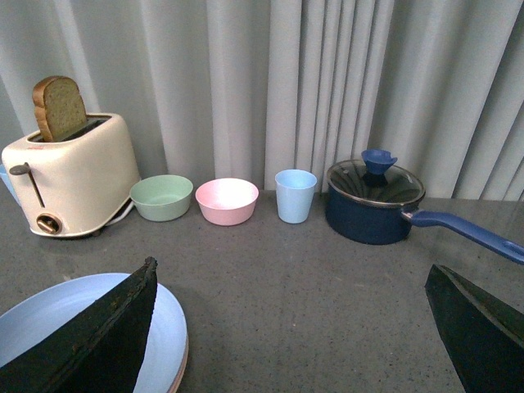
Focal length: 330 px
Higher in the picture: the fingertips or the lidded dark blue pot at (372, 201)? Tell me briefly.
In the picture, the lidded dark blue pot at (372, 201) appears higher than the fingertips.
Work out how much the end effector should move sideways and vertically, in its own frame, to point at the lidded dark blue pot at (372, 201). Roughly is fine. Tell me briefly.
Move the gripper 16 cm right and 19 cm down.
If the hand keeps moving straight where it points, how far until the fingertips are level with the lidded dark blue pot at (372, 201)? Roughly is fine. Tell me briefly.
It's 37 cm.
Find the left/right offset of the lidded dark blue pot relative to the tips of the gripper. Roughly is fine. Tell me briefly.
Maybe 16 cm right.
